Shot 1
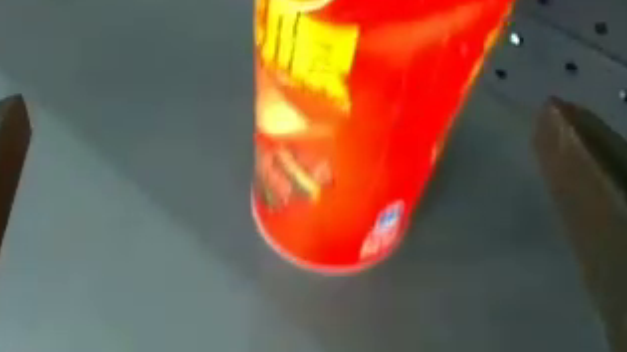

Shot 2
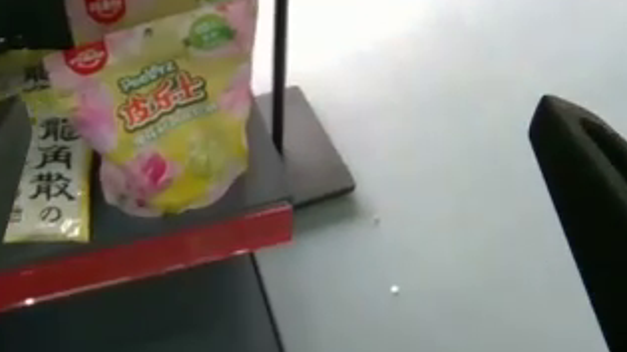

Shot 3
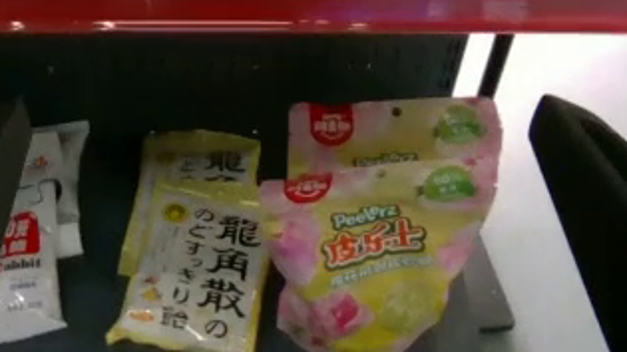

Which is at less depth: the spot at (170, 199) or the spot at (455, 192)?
the spot at (455, 192)
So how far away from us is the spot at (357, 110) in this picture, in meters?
0.530 m
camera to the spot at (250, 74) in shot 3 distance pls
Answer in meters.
0.704 m
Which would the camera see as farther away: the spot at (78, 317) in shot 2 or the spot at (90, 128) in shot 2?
the spot at (78, 317) in shot 2
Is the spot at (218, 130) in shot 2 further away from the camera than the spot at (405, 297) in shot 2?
no
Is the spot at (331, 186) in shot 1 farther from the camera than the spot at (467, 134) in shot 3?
no
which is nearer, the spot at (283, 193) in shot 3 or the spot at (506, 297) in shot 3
the spot at (283, 193) in shot 3
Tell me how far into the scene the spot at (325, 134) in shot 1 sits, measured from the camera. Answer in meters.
0.190 m
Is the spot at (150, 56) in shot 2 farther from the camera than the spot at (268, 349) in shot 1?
yes
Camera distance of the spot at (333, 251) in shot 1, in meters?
0.257 m
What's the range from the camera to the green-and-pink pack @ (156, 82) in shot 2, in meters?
0.548 m
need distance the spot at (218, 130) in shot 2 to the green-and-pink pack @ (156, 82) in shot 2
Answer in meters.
0.084 m
